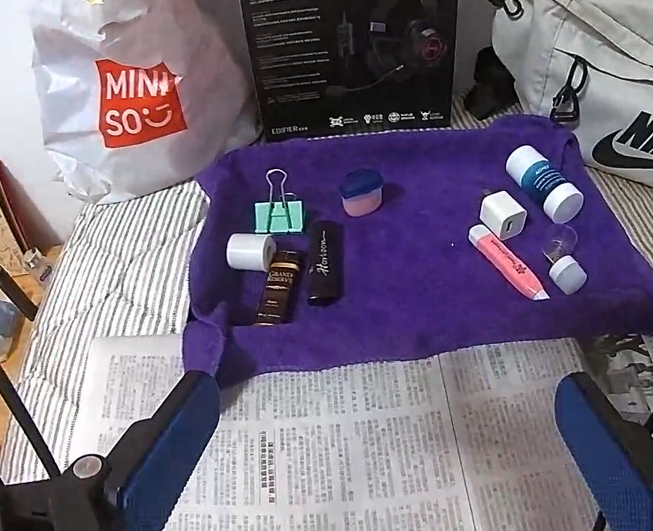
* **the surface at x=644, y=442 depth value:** 0.067 meters.
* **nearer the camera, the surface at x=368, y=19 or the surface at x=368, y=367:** The surface at x=368, y=367.
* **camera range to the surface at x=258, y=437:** 0.259 meters.
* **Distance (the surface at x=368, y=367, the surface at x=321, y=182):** 0.192 meters.
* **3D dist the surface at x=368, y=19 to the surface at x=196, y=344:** 0.322 meters.
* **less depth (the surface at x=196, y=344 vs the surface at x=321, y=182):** The surface at x=196, y=344.
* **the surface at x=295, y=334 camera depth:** 0.265 meters.
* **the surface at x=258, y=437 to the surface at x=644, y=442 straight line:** 0.233 meters.
